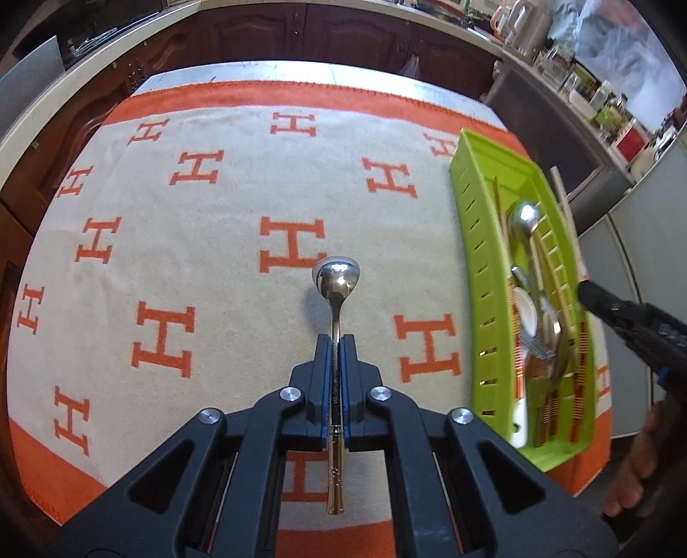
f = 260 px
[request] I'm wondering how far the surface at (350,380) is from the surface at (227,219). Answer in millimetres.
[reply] 150 mm.
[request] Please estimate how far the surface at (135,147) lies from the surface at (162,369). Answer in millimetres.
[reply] 238 mm.
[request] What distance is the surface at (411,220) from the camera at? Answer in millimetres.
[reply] 209 mm.
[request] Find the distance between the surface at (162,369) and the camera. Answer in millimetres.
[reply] 129 mm.
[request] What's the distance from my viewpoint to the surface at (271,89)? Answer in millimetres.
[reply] 275 mm.
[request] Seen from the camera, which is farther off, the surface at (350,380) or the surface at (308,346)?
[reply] The surface at (308,346).
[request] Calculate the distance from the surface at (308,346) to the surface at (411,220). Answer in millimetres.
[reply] 129 mm.
